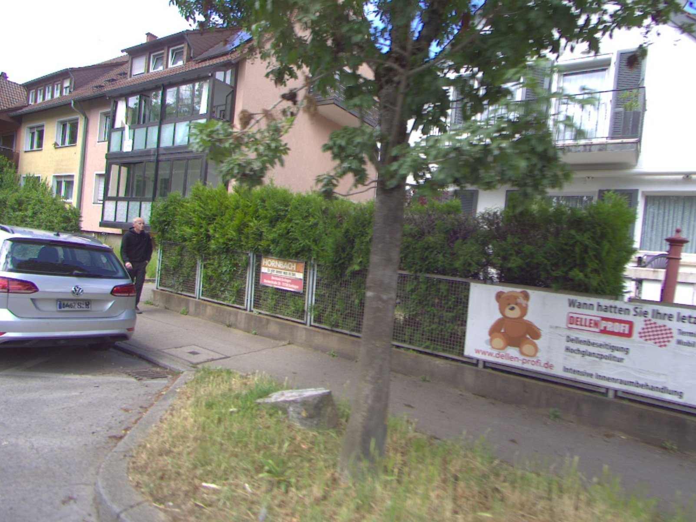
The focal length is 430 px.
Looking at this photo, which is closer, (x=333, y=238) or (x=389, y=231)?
(x=389, y=231)

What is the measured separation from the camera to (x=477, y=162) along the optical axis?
195cm

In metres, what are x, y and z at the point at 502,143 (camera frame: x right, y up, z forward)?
(0.67, 0.49, 1.84)

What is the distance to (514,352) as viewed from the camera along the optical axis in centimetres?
494

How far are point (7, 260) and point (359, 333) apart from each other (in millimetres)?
4334

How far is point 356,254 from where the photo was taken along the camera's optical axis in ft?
20.7

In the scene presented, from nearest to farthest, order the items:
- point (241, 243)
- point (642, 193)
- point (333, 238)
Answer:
point (333, 238) → point (241, 243) → point (642, 193)

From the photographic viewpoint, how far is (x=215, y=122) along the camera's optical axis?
227cm

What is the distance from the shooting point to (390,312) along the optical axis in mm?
2791

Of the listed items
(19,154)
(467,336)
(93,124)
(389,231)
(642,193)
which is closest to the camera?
(389,231)

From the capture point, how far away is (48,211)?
13784 mm

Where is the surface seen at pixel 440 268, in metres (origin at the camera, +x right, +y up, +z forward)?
(1.23, -0.09, 5.67)

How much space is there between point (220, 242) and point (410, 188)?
6.14 metres

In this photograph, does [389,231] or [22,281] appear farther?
[22,281]

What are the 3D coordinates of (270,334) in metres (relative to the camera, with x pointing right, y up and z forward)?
(-1.28, -1.18, 7.26)

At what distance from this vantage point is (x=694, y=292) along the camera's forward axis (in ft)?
19.7

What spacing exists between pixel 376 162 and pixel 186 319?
6.62 meters

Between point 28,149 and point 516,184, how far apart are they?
31.2 metres

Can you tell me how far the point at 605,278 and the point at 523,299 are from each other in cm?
88

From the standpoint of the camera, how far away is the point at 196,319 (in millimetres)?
8366

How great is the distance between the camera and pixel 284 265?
23.6ft

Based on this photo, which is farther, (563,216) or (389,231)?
(563,216)

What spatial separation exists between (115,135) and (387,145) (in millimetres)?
18832
